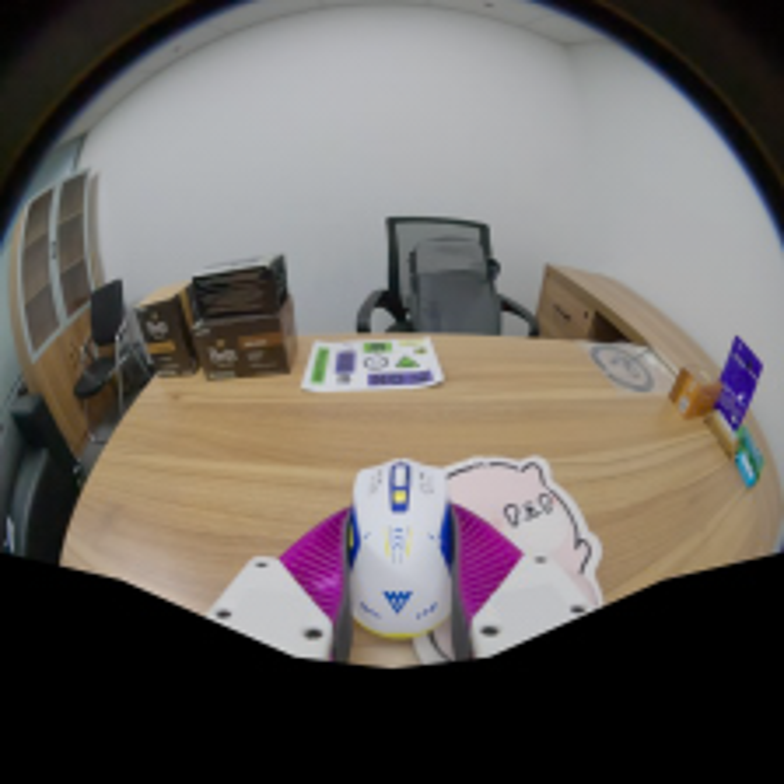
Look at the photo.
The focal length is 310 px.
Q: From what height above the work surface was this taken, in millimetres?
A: 258 mm.
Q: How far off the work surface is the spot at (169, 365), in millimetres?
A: 27 mm.
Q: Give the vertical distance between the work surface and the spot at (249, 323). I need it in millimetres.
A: 93 mm.
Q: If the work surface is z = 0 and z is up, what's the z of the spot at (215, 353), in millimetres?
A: 51 mm.
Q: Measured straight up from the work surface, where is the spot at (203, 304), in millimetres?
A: 127 mm.
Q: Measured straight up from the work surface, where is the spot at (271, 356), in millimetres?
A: 35 mm.
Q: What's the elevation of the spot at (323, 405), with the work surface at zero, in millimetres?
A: 0 mm.
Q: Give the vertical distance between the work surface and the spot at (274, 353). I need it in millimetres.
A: 40 mm.
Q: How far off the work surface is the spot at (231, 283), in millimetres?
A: 152 mm.
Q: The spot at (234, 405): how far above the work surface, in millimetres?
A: 0 mm.
